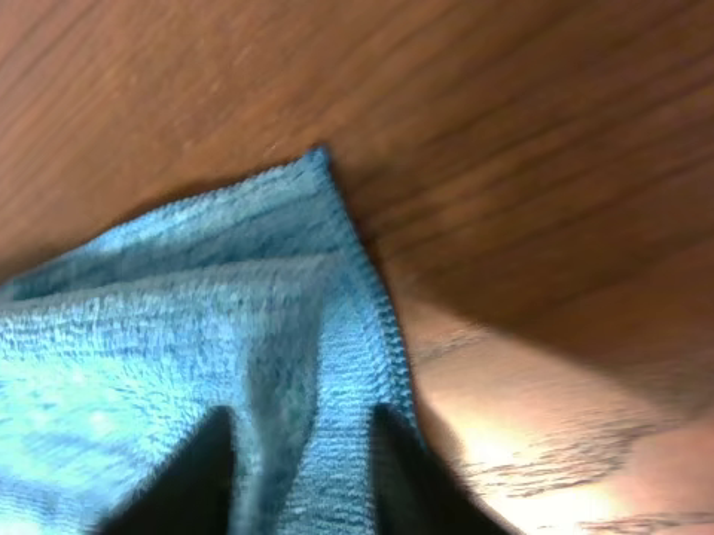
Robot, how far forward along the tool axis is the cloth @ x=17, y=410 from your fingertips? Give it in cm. 6.7
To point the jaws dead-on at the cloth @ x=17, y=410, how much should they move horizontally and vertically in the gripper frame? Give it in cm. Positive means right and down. [-10.3, 5.2]
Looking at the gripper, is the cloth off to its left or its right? left
